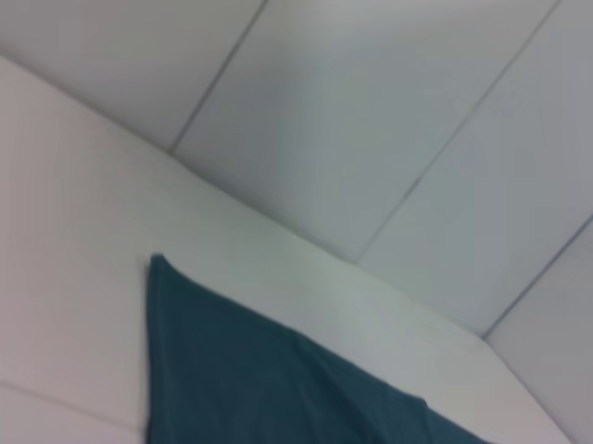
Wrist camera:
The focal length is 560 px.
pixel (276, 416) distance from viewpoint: 477 mm
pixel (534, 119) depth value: 1021 mm
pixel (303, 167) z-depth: 961 mm
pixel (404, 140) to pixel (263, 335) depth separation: 395 mm
